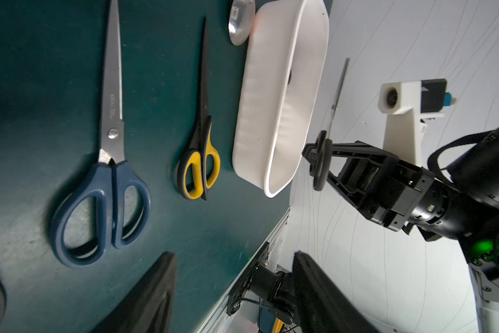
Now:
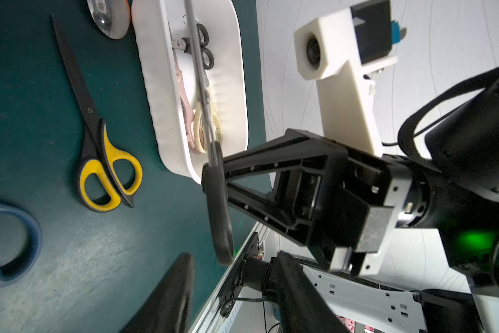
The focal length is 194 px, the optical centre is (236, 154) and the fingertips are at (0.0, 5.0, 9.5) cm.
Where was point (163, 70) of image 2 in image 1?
[271, 86]
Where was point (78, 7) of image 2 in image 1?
[222, 11]
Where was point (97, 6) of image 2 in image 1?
[232, 13]
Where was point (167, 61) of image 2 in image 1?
[280, 82]
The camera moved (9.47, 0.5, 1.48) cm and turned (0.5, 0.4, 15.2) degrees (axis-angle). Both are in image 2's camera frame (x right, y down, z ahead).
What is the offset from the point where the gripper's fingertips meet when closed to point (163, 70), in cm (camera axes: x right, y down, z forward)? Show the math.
In image 1: (271, 86)
Lens distortion: small
With the camera's turn undone = (271, 86) rotated by (-0.5, -0.4, -15.2) degrees = (251, 81)
Disparity in x = 251 - 163 = 88 px
Pixels from centre = 251 - 236 = 15 px
Depth = (focal length * move right - pixels from centre * move ahead) / disparity = (194 * 9.47 - 15 * 1.48) / 88 = (1837.18 - 22.2) / 88 = 1814.98 / 88 = 20.6 cm
Right of the camera ~ -7.7 cm
Down from the camera ~ -8.4 cm
From the fingertips = (right, down, depth) - fingertips = (-7.7, -8.4, 20.6) - (0.0, 5.0, 9.5) = (-7.7, -13.4, 11.1) cm
Between the fingers? no
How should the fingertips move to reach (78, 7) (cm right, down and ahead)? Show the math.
In image 1: (222, 11)
Lens distortion: small
With the camera's turn undone = (222, 11) rotated by (-0.5, -0.4, -15.2) degrees = (184, 22)
Disparity in x = 184 - 78 = 106 px
Pixels from centre = 184 - 236 = -52 px
Depth = (focal length * move right - pixels from centre * move ahead) / disparity = (194 * 9.47 - (-52) * 1.48) / 106 = (1837.18 - (-76.96)) / 106 = 1914.14 / 106 = 18.1 cm
Right of the camera ~ -14.8 cm
Down from the camera ~ -12.9 cm
From the fingertips = (right, down, depth) - fingertips = (-14.8, -12.9, 18.1) - (0.0, 5.0, 9.5) = (-14.8, -17.9, 8.6) cm
Between the fingers? no
